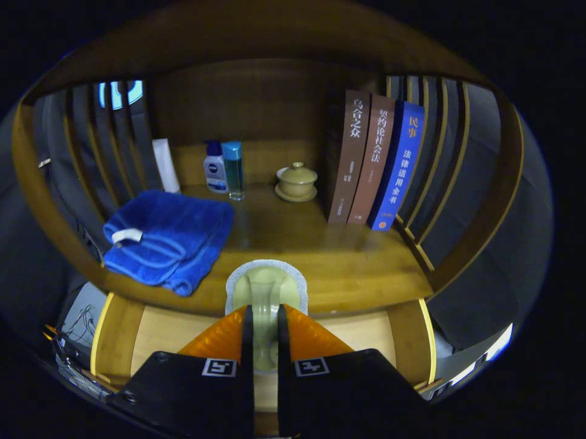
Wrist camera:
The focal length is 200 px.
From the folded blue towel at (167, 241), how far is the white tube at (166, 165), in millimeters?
~229 millimeters.
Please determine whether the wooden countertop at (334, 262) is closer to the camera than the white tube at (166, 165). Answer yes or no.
Yes.
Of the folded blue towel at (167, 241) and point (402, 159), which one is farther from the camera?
Point (402, 159).
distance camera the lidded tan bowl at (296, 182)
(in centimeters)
~37.3 centimeters.
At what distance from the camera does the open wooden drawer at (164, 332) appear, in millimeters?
~250 millimeters.
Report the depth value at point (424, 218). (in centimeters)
~28.5 centimeters.
